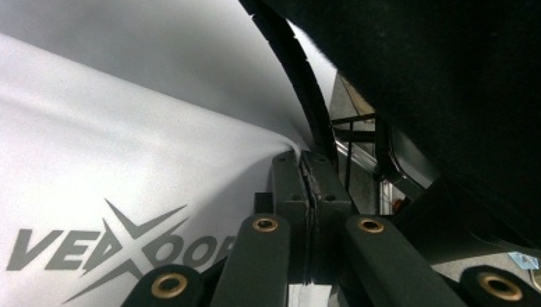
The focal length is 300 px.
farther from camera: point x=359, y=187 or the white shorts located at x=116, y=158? point x=359, y=187
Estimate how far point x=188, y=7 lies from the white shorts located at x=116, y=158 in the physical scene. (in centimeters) 9.0
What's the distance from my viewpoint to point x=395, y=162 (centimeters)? 74.4
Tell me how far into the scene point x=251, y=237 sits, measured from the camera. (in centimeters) 6.8
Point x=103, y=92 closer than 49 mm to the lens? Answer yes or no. No.
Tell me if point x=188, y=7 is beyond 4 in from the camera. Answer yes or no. Yes.
